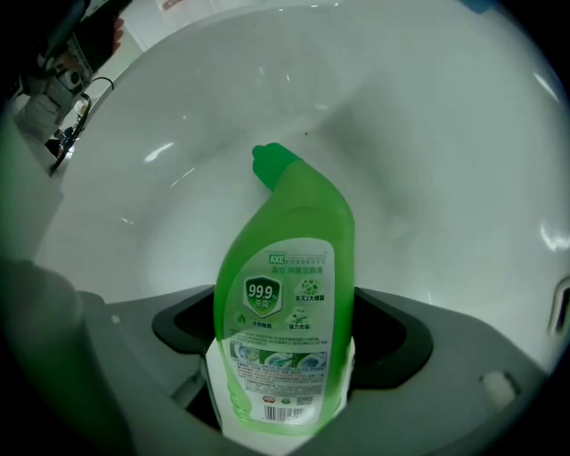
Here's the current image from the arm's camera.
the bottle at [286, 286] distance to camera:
3 inches
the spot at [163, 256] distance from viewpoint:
6 inches
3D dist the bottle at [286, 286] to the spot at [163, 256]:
8 inches
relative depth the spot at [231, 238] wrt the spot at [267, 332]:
2 inches
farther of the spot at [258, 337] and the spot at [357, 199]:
the spot at [357, 199]
